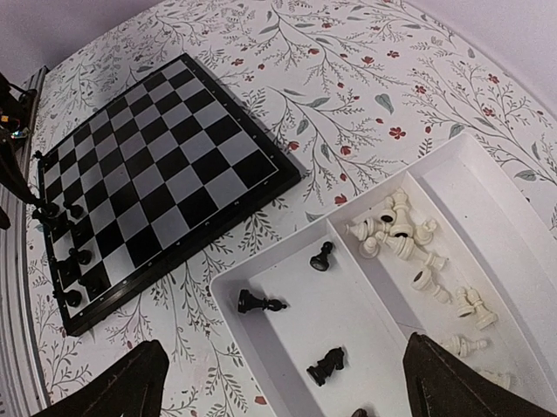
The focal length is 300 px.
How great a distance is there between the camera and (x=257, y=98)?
0.335 metres

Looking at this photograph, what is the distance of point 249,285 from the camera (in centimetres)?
24.0

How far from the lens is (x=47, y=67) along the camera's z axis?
0.556 m

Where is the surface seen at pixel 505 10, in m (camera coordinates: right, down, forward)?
(0.317, -0.275, 0.265)

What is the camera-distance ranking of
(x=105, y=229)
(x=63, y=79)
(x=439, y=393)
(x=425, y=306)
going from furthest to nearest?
(x=63, y=79), (x=105, y=229), (x=425, y=306), (x=439, y=393)

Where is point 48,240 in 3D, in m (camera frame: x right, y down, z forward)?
(-0.272, 0.038, 0.279)

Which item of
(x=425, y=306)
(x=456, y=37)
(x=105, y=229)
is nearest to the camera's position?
(x=425, y=306)

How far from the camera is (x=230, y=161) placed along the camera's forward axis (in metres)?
0.279

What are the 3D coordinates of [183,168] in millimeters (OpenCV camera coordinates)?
(-94, -39, 285)

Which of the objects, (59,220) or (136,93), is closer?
(59,220)

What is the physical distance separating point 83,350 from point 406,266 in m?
0.318

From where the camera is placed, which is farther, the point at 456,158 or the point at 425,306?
the point at 456,158

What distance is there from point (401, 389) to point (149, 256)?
239 millimetres

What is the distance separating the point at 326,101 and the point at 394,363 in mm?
270

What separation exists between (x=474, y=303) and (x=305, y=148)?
0.213m

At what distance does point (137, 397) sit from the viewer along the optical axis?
0.251 ft

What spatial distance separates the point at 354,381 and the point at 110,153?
0.348 metres

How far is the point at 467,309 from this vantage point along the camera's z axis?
194 millimetres

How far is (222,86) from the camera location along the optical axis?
0.356m

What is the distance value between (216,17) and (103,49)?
26.1cm

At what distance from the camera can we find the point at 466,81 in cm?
30.5

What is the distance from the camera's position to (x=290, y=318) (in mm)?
223

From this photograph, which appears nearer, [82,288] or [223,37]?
[82,288]
